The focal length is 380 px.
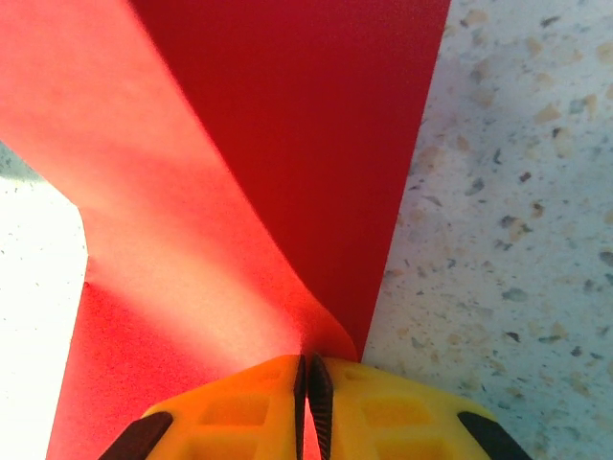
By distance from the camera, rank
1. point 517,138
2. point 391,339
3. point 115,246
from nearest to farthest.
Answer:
point 517,138
point 391,339
point 115,246

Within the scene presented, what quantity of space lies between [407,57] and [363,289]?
0.045m

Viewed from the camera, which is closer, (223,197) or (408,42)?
(408,42)

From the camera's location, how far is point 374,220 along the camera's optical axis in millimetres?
74

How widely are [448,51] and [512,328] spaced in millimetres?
50

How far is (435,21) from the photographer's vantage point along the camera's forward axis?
0.060m

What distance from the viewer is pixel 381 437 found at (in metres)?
0.057

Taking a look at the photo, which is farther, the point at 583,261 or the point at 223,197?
the point at 223,197

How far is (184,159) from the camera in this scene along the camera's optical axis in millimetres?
86

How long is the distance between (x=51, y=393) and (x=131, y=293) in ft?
0.304

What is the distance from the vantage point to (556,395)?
68 mm

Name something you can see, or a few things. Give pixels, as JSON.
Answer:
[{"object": "sheet", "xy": [287, 144]}]

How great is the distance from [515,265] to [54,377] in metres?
0.183

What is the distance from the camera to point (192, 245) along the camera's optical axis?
0.320ft

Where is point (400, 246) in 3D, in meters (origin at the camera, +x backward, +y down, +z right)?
(-0.074, 0.003, 0.018)

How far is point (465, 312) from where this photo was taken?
2.81 inches

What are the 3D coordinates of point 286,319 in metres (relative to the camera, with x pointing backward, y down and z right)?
(-0.090, 0.021, -0.005)

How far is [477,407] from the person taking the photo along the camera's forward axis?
0.064m
